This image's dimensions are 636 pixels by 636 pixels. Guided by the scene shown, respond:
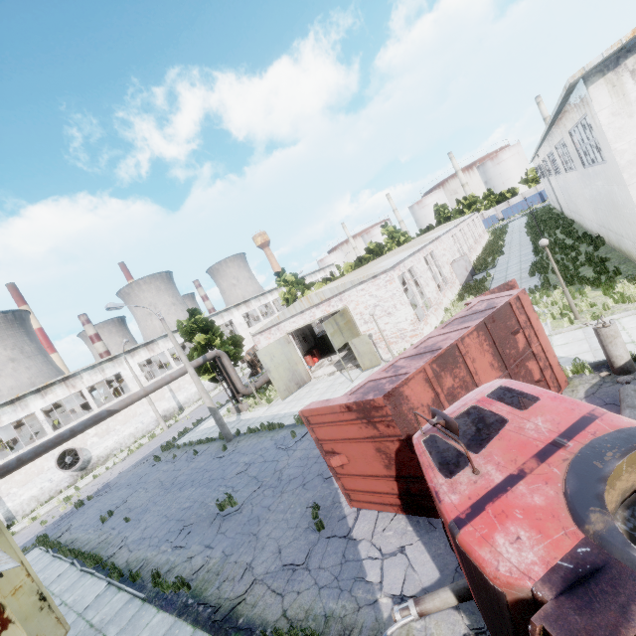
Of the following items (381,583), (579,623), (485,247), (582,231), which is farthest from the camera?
(485,247)

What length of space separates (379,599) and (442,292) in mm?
21609

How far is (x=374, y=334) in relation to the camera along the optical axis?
64.6ft

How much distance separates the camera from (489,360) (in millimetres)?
8055

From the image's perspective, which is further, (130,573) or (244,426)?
(244,426)

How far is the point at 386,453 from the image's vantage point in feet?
23.7

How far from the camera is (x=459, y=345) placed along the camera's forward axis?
302 inches

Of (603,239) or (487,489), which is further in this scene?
(603,239)

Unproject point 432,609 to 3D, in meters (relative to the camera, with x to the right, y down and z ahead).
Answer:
(1.91, 4.86, 5.30)

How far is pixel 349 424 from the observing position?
759 cm

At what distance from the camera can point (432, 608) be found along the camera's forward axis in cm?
530

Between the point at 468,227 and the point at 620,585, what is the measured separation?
158ft

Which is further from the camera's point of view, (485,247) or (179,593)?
(485,247)

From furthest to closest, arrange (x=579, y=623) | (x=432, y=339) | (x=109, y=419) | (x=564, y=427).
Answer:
(x=109, y=419) > (x=432, y=339) > (x=564, y=427) > (x=579, y=623)

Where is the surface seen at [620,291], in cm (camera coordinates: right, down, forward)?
(1173, -102, 1233)

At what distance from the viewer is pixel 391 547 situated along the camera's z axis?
689 cm

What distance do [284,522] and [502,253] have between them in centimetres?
3365

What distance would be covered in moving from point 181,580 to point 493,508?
32.8 feet

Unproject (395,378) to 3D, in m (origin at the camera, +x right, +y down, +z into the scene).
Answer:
(1.79, 1.39, 7.38)

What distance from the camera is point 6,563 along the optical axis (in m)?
4.21

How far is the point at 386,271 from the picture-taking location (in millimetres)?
17953

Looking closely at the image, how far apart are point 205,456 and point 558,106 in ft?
83.2

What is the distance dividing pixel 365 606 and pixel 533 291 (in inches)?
678
